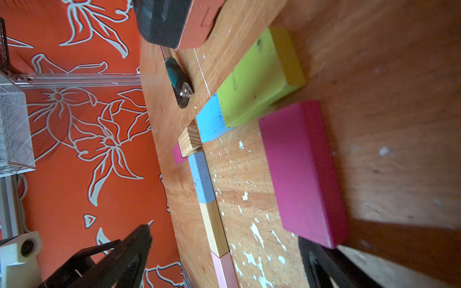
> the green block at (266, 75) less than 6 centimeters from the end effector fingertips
No.
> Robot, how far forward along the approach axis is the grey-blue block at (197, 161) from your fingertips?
4.4 inches in the pointing direction.
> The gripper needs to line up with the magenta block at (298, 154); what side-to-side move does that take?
For the magenta block at (298, 154): 1.3 inches right.
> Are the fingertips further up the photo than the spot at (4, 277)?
Yes.
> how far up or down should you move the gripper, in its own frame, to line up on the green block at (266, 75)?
In the end effector's frame, the vertical correction needed to align with the green block at (266, 75) is 3.1 inches up.
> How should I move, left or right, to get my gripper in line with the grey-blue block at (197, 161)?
That's left.
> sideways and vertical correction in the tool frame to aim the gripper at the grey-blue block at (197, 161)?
It's 1.5 inches left and 1.1 inches down in the gripper's frame.
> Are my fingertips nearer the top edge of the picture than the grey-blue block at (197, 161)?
No.
